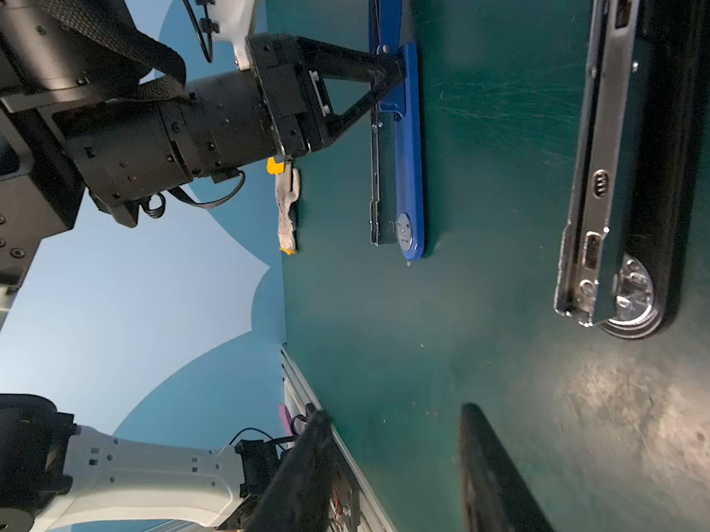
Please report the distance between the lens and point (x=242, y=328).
Around 83.0 cm.
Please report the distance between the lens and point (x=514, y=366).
Around 21.8 cm.
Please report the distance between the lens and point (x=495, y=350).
Around 23.1 cm.
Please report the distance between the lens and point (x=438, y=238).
Around 27.1 cm.
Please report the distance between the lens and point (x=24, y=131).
Around 19.4 cm.
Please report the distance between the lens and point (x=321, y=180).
Around 49.9 cm.
